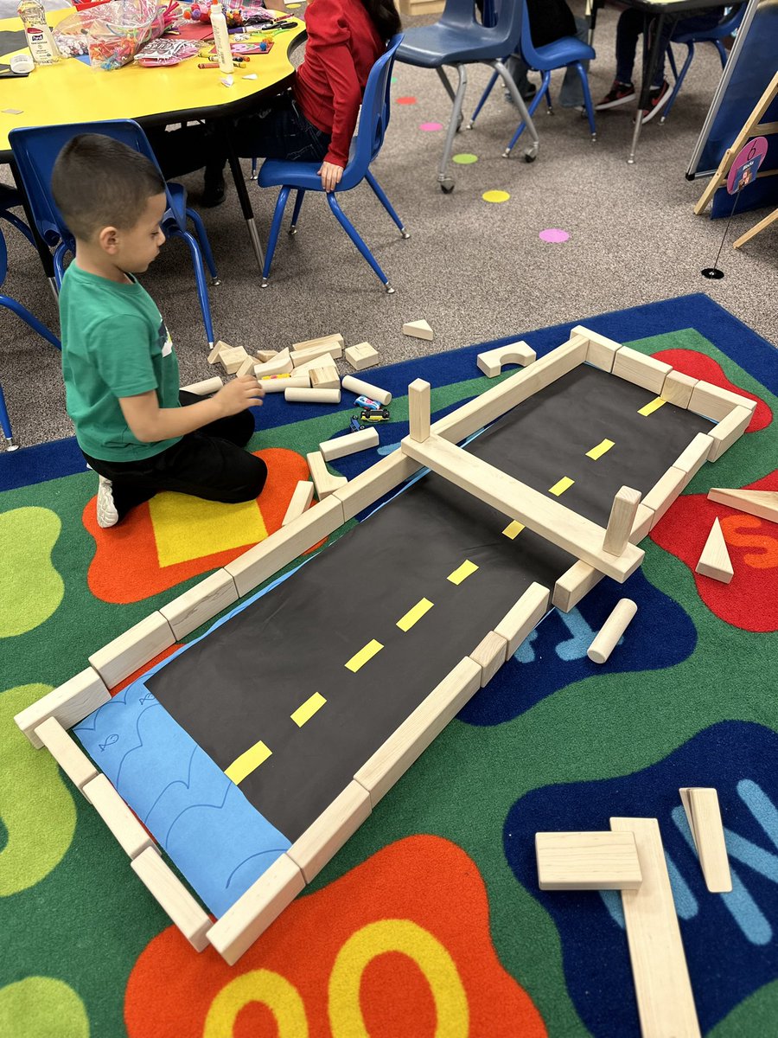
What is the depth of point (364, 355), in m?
2.570
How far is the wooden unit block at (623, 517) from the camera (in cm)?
151.7
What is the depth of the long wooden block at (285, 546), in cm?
180.4
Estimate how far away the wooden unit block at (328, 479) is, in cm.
206.4
